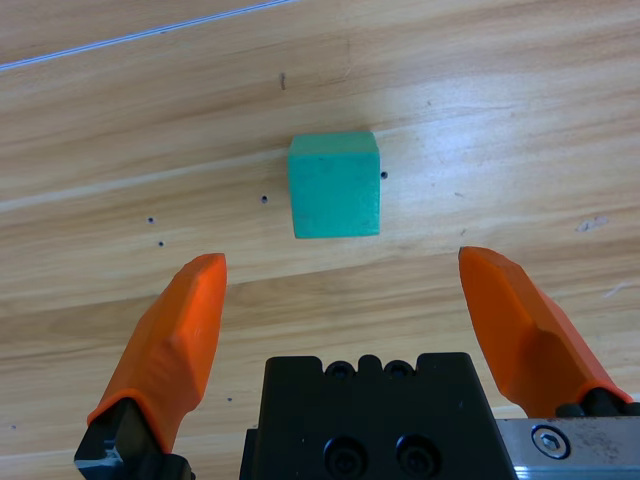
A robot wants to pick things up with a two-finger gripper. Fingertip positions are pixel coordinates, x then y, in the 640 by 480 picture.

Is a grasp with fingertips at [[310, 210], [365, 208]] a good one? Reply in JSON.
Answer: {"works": false, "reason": "too_narrow"}

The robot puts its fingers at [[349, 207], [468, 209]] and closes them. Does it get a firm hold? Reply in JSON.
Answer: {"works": false, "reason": "finger_hits_object"}

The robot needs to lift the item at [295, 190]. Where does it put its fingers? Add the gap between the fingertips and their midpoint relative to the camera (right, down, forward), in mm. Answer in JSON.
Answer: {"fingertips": [[274, 177], [397, 173]], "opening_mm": 63, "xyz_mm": [8, -35, 202]}

